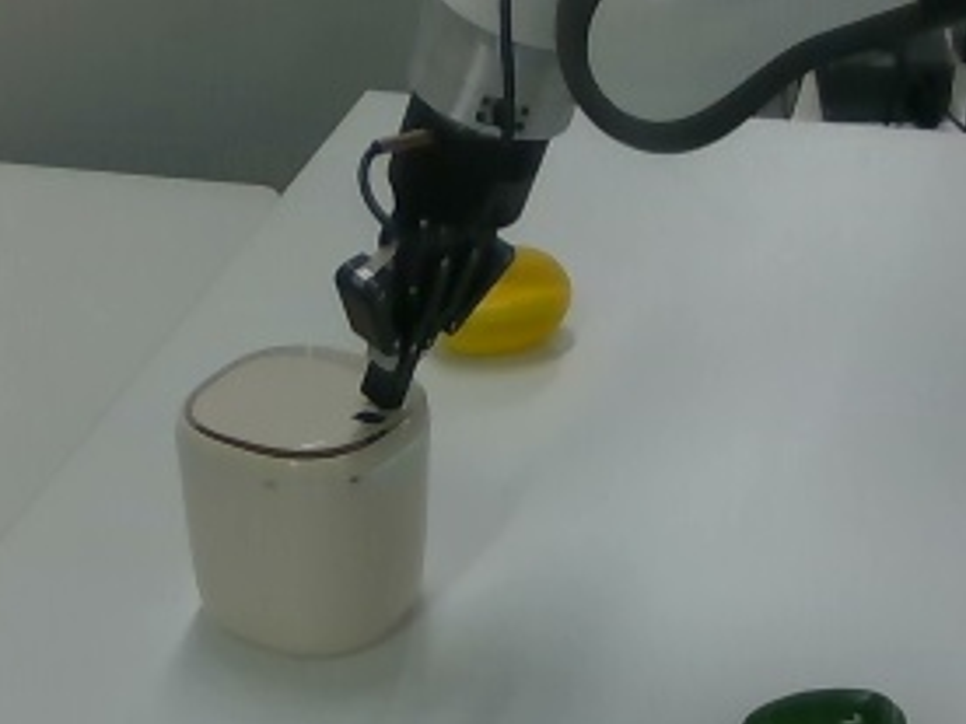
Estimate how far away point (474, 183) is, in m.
1.068
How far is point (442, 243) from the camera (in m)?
1.112
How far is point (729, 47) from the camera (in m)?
0.893
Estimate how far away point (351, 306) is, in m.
1.123
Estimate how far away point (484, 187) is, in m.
1.069
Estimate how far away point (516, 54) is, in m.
1.017
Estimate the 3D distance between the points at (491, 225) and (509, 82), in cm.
8.3
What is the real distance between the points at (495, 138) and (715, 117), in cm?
18.0
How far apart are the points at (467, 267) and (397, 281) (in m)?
0.040
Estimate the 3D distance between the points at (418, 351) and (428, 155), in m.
0.129
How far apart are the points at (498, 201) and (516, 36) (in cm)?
9.1
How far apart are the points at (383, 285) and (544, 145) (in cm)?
10.6
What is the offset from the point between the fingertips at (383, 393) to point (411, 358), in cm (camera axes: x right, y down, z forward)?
1.4, -1.7, -2.0
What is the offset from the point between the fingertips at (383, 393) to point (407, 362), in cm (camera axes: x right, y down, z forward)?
1.2, -1.4, -2.6
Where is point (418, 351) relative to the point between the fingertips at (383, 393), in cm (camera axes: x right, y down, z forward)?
1.8, -2.0, -2.4
